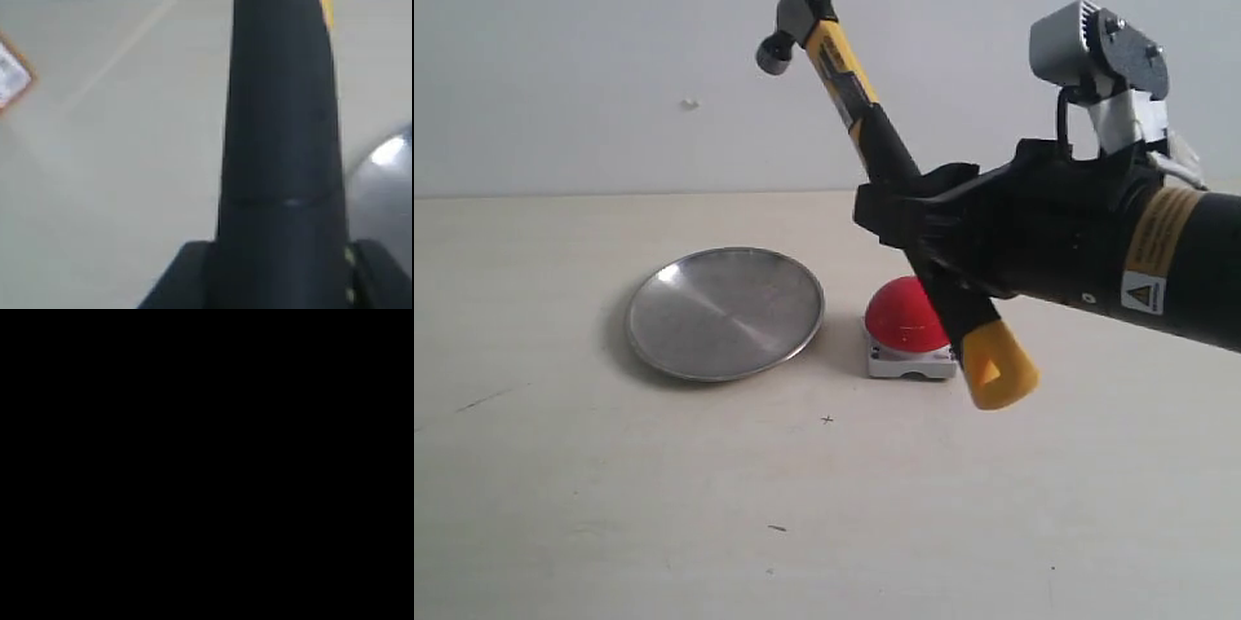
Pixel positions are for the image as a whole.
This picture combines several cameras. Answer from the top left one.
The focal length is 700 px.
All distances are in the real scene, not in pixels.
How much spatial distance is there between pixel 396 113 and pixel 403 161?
72 mm

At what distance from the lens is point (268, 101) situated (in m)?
0.106

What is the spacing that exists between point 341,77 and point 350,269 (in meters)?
0.548

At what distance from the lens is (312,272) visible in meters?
0.096

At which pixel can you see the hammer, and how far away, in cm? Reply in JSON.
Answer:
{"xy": [280, 66], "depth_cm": 10.8}

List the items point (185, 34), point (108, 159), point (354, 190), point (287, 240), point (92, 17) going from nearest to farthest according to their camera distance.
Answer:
point (287, 240), point (354, 190), point (108, 159), point (185, 34), point (92, 17)

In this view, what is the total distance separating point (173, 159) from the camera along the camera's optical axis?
26.62 inches

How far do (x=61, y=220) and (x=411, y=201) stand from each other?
0.362 meters

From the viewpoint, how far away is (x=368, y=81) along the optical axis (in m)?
0.606

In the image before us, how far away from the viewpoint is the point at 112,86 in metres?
0.872

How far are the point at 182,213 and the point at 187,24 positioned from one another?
35.4 cm

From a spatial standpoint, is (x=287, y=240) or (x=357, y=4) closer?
(x=287, y=240)

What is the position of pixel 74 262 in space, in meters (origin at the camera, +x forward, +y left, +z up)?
(0.641, 0.113, -0.093)

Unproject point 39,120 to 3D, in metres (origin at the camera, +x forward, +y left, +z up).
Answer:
(0.909, 0.208, 0.044)

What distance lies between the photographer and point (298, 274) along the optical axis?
9.5 centimetres

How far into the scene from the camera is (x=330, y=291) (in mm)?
96

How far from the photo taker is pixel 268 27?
0.366 ft
